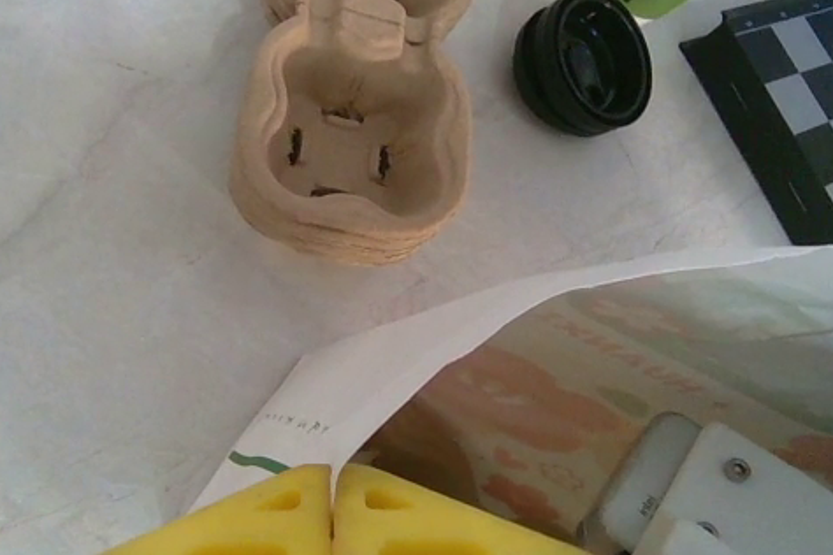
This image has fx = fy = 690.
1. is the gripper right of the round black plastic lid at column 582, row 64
no
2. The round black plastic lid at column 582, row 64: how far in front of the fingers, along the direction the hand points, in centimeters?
38cm
